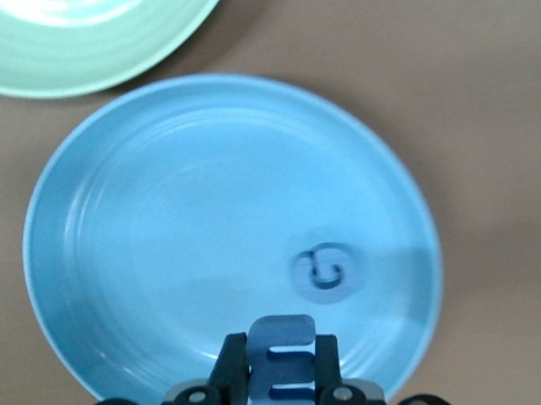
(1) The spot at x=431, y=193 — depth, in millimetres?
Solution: 225 mm.
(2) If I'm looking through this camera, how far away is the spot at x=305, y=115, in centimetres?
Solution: Its depth is about 21.0 cm.
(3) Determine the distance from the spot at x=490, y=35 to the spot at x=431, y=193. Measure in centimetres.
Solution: Around 8.1 cm.
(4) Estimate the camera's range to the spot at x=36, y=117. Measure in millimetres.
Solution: About 243 mm.
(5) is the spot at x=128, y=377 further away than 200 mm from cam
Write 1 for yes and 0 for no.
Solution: 1
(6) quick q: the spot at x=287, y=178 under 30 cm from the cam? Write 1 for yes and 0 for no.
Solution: 1
